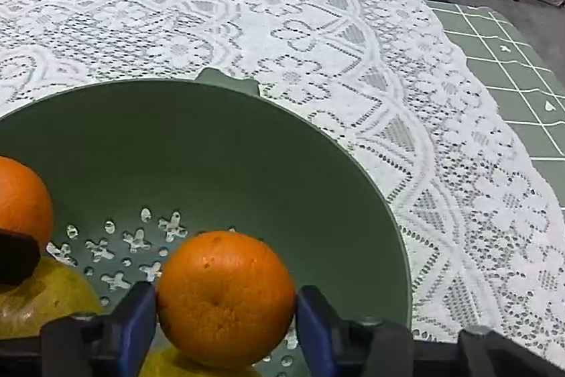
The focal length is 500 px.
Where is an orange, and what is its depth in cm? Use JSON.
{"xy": [226, 294], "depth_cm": 13.8}
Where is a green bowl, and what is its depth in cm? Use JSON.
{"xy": [140, 167], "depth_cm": 25.8}
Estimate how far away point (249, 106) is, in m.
0.234
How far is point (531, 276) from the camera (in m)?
0.267
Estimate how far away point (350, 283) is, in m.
0.202
